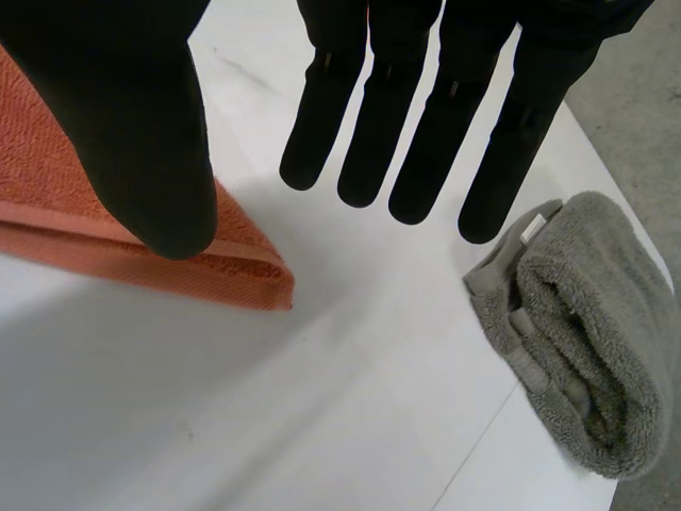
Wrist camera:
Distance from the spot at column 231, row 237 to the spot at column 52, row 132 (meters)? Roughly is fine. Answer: 0.09 meters.
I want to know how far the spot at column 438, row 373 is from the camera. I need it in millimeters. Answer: 276 millimeters.
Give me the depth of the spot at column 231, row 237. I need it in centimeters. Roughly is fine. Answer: 21 centimeters.
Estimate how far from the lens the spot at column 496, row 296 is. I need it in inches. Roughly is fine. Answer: 12 inches.
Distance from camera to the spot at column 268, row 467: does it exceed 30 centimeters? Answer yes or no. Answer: No.
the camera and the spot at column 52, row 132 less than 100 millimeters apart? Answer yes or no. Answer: No.
